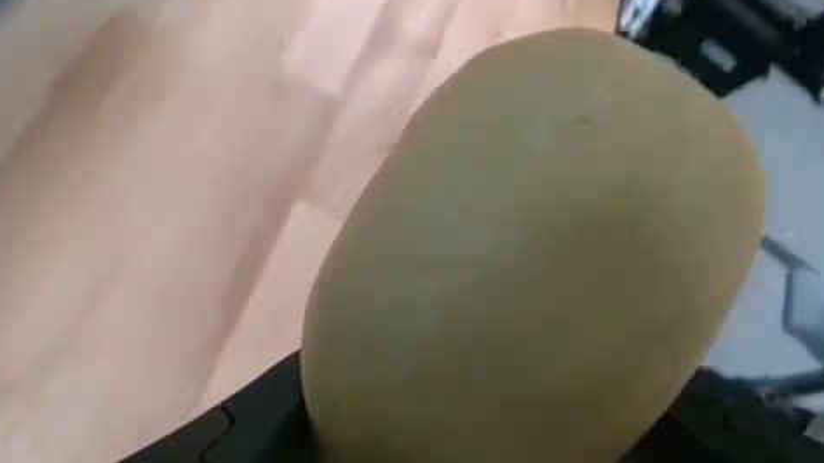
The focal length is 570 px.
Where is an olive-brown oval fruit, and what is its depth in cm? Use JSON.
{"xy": [532, 279], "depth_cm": 6.2}
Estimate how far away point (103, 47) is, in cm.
31.2
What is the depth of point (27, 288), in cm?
26.3
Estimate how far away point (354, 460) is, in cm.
7.4
